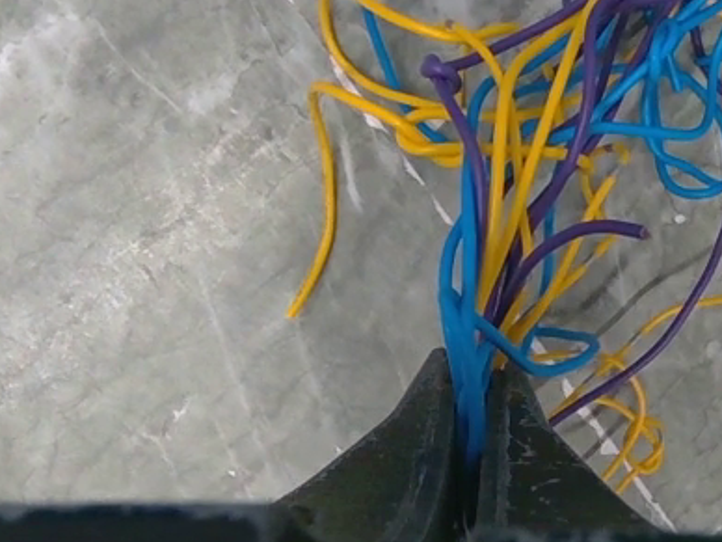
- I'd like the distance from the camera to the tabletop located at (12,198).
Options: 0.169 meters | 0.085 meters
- 0.169 meters
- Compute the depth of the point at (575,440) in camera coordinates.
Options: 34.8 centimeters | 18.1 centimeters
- 18.1 centimeters
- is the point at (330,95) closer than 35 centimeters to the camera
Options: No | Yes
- Yes
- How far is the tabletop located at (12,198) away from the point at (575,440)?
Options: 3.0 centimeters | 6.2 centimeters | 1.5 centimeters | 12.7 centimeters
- 12.7 centimeters
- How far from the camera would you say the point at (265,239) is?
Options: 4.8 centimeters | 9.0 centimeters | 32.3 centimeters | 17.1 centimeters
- 17.1 centimeters
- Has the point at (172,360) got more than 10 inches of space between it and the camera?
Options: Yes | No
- No
